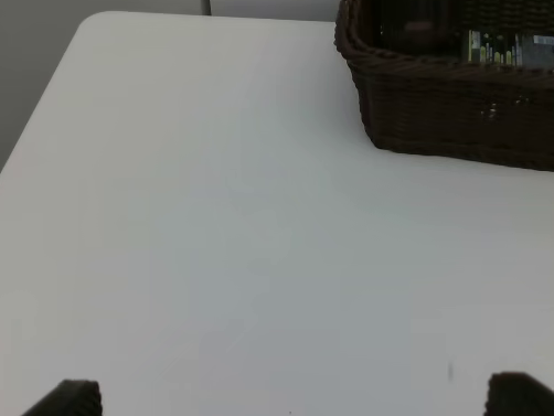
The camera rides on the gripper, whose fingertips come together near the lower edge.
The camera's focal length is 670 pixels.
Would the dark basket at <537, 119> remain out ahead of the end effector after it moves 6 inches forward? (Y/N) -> Y
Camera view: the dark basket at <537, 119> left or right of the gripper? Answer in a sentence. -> It's right for the dark basket at <537, 119>.
